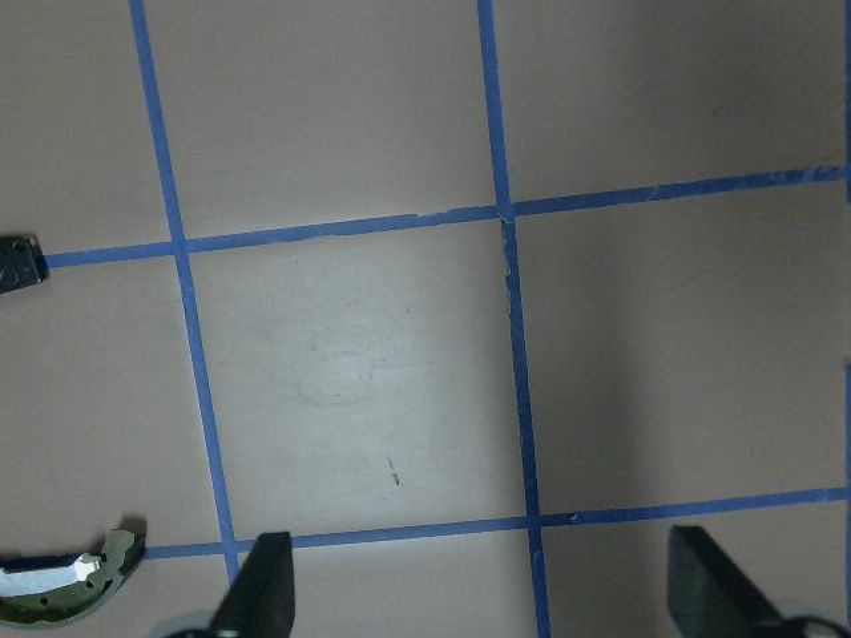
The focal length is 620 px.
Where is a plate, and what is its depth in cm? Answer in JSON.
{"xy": [20, 262], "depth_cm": 44.9}
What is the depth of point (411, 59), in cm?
42.6
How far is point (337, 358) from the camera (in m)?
0.46
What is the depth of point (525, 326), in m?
0.45
